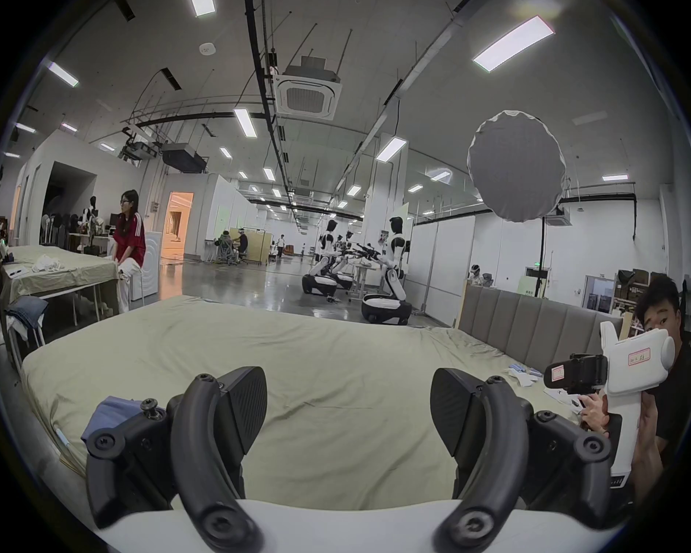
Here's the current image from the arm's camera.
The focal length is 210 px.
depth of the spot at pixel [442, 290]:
330 cm.
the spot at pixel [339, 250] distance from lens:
441 cm.
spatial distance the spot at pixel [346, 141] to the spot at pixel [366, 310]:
649 cm.
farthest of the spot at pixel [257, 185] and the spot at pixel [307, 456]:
The spot at pixel [257, 185].
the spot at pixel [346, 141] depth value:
654 cm.
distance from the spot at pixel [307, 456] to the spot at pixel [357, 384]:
31 cm.
